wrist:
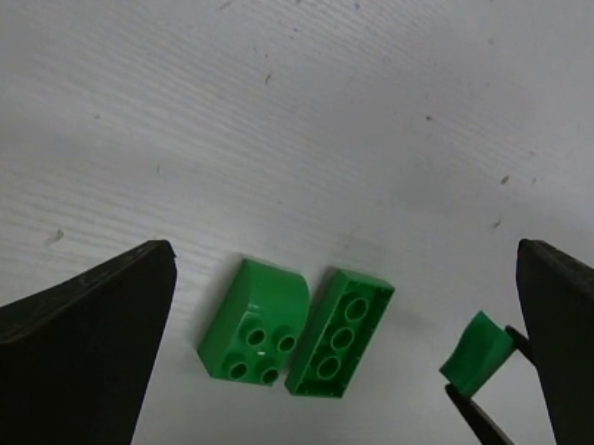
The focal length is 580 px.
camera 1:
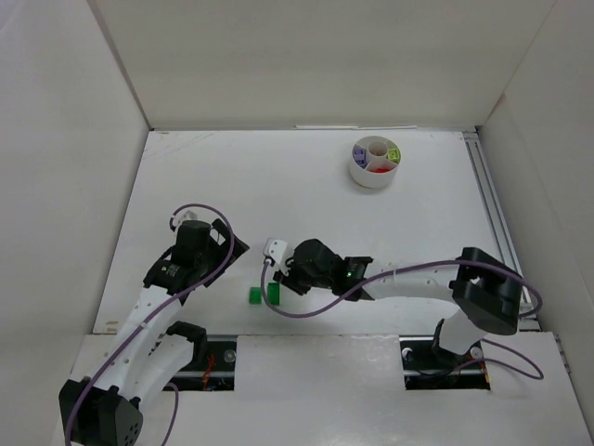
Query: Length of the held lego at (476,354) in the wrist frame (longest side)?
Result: 0.032 meters
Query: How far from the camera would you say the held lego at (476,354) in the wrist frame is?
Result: 0.247 meters
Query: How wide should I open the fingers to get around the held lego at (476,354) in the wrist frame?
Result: 0.020 meters
